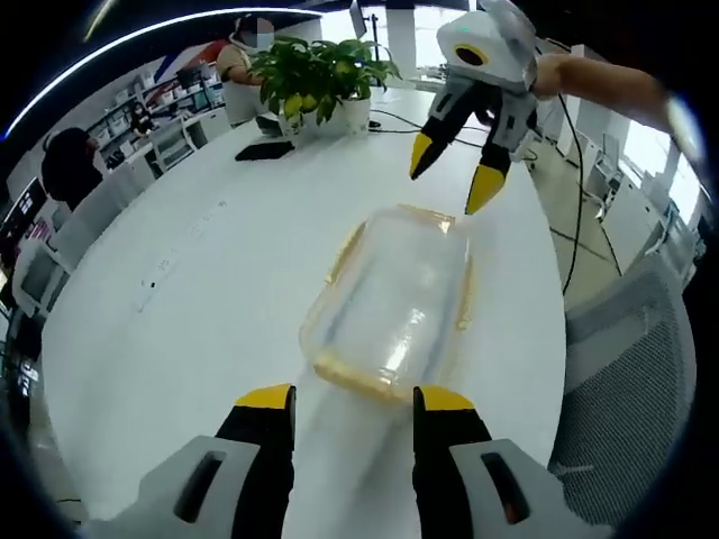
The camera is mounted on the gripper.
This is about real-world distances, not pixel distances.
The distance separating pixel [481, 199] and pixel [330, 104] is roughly 49.7 centimeters.
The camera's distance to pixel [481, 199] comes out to 17.2 centimeters.
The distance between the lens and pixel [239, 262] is 30.1 centimeters.
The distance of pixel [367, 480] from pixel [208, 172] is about 74.6 centimeters.
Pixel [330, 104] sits 47.1 centimeters from the camera.
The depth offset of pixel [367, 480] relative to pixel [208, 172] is -38.8 centimeters.
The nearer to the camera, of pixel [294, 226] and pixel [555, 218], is pixel [294, 226].
